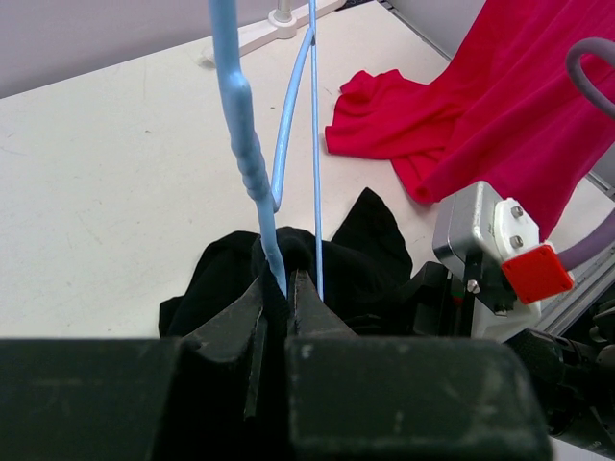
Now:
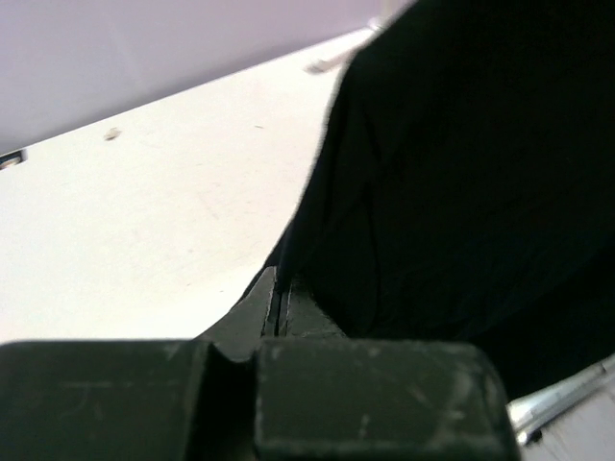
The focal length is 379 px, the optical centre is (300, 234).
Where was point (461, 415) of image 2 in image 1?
on the gripper
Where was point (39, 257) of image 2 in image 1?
out of view
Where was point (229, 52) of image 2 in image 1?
[108, 40]
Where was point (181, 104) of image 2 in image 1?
[50, 100]
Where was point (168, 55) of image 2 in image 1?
[27, 40]
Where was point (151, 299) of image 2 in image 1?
hidden
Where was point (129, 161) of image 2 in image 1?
out of view
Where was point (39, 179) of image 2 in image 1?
out of view
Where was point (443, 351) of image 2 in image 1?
on the gripper
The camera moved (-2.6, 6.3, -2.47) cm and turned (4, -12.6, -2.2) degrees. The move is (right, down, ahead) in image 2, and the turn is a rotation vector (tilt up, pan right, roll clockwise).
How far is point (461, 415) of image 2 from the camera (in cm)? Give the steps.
Same point in image 1: it moves with the camera, so can't triangulate
Depth by eye ≈ 3.0 cm
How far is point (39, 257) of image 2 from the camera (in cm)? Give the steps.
Same point in image 1: out of view, so can't triangulate
Depth by eye ≈ 54.0 cm
